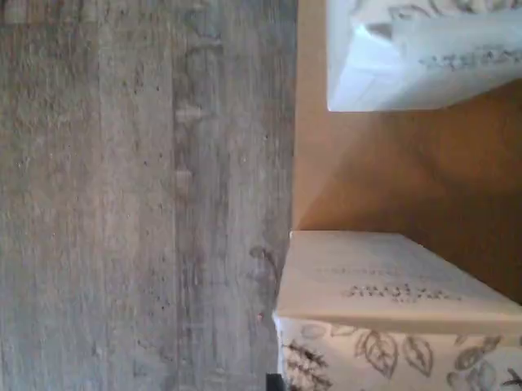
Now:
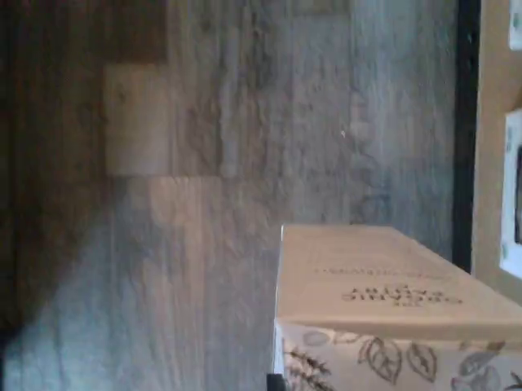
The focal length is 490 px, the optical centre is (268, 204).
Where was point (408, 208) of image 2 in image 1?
[246, 64]
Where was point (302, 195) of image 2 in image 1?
[110, 48]
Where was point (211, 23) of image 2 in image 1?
out of view
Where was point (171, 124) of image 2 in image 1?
out of view
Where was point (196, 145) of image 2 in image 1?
out of view
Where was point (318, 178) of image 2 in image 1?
[131, 24]
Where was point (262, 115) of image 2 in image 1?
out of view
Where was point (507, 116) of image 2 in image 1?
out of view
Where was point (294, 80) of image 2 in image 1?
out of view
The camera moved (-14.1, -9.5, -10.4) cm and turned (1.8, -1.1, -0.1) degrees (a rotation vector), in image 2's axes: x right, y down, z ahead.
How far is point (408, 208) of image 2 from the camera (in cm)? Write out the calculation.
Match in image 1: (246, 64)
Lens distortion: small
Without the rotation = (246, 64) rotated by (-1.8, 1.1, 0.1) degrees = (256, 81)
Shift in x = 256 - 408 = -152 px
Pixels from centre = 256 - 268 = -12 px
Depth = (focal length * move right - pixels from centre * move ahead) / shift = (490 * (-14.1) - (-12) * (-10.4)) / (-152) = (-6909 - 124.8) / (-152) = -7033.8 / (-152) = 46.3 cm
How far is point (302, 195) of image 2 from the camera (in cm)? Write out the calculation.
Match in image 1: (110, 48)
Lens distortion: small
Without the rotation = (110, 48) rotated by (-1.8, 1.1, 0.1) degrees = (122, 65)
Shift in x = 122 - 302 = -180 px
Pixels from centre = 122 - 268 = -146 px
Depth = (focal length * move right - pixels from centre * move ahead) / shift = (490 * (-14.1) - (-146) * (-10.4)) / (-180) = (-6909 - 1518.4) / (-180) = -8427.4 / (-180) = 46.8 cm
